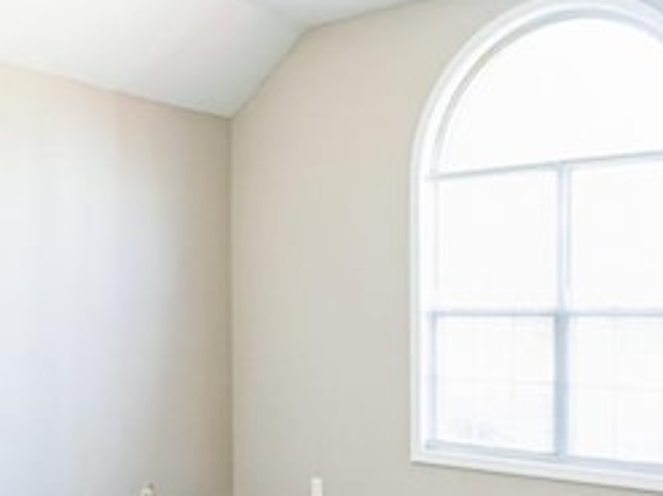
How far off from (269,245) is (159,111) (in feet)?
3.40

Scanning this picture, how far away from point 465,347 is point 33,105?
2.63 metres

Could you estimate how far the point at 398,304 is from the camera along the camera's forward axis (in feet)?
14.7

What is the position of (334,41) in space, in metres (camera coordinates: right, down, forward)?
(0.05, -1.24, 4.93)

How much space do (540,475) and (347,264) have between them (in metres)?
1.68

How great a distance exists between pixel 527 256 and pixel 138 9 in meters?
2.41

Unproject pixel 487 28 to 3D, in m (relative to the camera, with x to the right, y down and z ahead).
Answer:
(0.84, -1.15, 4.17)

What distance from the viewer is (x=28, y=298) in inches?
179

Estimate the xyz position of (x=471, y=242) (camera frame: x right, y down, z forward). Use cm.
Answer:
(79, -3, 435)

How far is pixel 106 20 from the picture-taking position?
176 inches

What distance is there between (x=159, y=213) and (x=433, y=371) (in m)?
1.96

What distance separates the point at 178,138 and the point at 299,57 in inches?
35.6

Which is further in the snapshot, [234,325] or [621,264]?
[234,325]

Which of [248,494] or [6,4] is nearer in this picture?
[6,4]

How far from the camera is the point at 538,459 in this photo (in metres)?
3.89

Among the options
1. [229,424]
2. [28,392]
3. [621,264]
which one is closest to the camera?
[621,264]

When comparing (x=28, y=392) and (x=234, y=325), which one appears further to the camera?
(x=234, y=325)

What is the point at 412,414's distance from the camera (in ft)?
14.4

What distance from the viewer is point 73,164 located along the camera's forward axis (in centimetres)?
477

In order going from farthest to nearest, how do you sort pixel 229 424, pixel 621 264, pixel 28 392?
pixel 229 424 > pixel 28 392 > pixel 621 264

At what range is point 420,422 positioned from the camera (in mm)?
4349

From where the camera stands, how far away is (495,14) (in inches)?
163

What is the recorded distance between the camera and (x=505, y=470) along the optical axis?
156 inches
